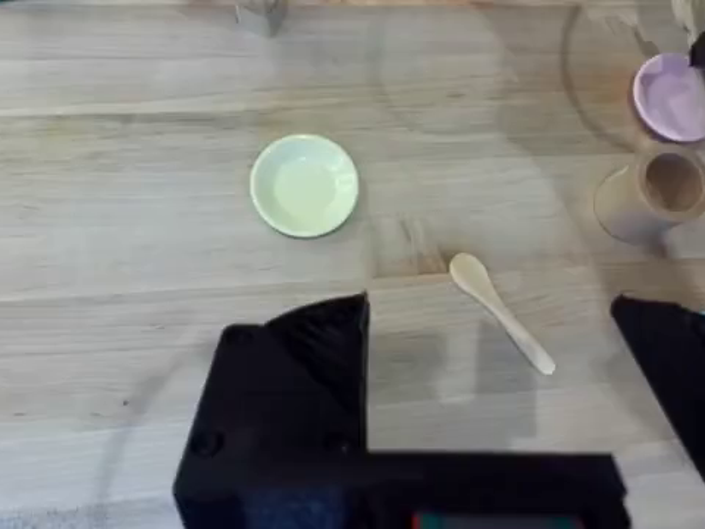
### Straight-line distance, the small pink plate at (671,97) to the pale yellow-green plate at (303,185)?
They're about 31.8 cm apart.

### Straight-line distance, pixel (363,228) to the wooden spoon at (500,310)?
They're about 12.0 cm apart.

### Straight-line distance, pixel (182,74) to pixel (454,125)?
They're about 21.7 cm apart.

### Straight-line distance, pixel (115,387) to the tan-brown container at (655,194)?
They're about 41.8 cm apart.

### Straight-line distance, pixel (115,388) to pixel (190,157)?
They're about 17.4 cm apart.

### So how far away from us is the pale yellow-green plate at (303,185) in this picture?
Roughly 40.6 cm from the viewpoint.

